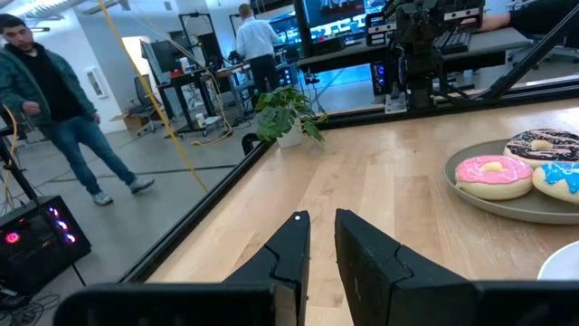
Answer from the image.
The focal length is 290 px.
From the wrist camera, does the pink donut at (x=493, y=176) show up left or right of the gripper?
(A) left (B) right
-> B
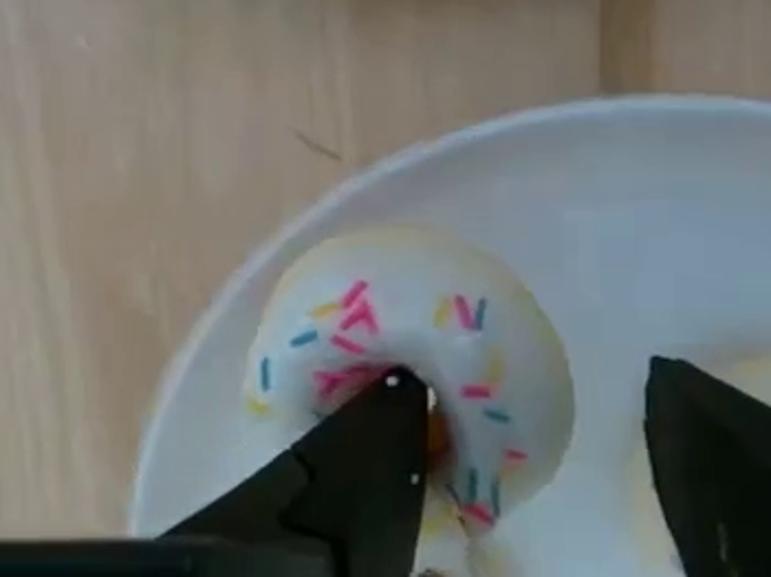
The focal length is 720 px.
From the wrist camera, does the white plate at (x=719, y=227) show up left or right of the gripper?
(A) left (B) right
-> B
